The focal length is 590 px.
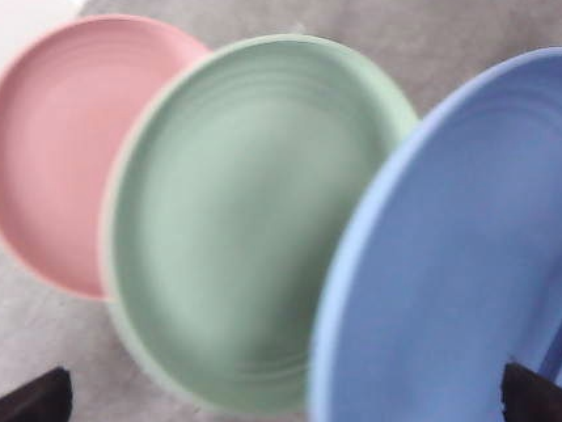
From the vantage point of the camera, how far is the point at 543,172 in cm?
23.3

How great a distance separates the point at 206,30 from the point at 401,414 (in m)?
0.516

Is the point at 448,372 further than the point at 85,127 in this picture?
No

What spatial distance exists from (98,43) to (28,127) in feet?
0.246

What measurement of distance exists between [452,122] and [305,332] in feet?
0.611

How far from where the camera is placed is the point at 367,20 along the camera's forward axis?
0.503m

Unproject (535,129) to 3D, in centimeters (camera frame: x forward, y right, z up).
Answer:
(22.1, 9.4, 3.0)

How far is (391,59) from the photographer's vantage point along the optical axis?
469mm

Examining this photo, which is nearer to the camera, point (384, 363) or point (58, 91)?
point (384, 363)

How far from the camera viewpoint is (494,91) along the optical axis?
0.191m

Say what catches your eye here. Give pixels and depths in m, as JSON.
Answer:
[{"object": "green plate", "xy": [250, 218], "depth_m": 0.318}, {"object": "pink plate", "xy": [67, 146], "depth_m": 0.424}, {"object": "blue plate", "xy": [499, 299], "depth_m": 0.235}]

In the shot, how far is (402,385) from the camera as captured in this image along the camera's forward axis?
0.207m

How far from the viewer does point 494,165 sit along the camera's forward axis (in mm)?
216

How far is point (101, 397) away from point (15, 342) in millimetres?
156

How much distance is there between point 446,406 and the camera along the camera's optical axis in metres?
0.226

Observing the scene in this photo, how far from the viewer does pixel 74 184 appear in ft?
1.411

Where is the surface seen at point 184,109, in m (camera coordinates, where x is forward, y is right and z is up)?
(0.285, -0.046, 0.048)

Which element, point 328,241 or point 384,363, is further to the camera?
point 328,241
